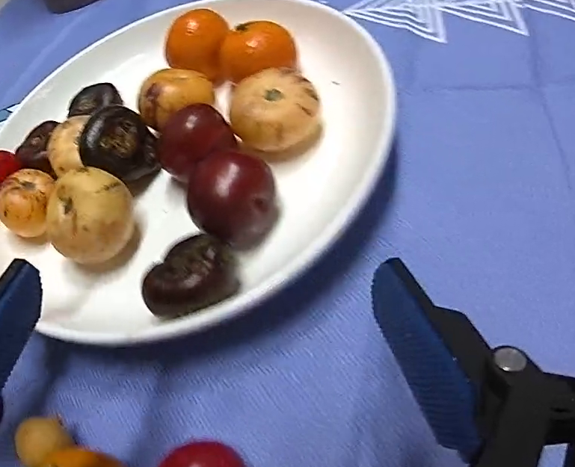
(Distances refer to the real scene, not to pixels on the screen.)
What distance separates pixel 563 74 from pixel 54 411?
32.9 centimetres

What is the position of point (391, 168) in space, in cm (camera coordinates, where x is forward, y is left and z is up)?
(22.8, -5.3, 3.1)

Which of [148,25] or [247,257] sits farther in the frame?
[148,25]

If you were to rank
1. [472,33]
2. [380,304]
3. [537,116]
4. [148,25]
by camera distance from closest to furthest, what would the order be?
1. [380,304]
2. [537,116]
3. [472,33]
4. [148,25]

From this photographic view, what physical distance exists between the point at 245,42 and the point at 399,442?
0.215 metres

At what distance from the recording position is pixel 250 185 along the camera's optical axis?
0.191 meters

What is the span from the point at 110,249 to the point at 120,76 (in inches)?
6.65

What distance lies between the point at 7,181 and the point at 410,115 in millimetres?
230

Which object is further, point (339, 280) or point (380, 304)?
point (339, 280)

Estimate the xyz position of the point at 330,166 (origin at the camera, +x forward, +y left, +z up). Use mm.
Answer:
(225, -22, 33)

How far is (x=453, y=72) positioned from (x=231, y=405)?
220 mm

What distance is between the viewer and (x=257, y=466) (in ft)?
0.525

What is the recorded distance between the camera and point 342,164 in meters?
0.220

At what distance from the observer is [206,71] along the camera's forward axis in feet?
0.871

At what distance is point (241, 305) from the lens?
162 mm

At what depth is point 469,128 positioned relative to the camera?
22.9 cm

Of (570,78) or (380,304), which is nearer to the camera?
(380,304)

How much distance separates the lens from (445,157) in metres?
0.224

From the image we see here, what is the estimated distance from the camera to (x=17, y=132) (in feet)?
0.904

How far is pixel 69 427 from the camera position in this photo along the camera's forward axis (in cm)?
17.9

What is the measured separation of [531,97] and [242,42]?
6.77 inches

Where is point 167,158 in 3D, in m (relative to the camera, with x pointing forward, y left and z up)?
(0.219, 0.059, 0.036)

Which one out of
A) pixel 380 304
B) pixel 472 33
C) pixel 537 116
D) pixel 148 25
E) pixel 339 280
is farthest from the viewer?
pixel 148 25
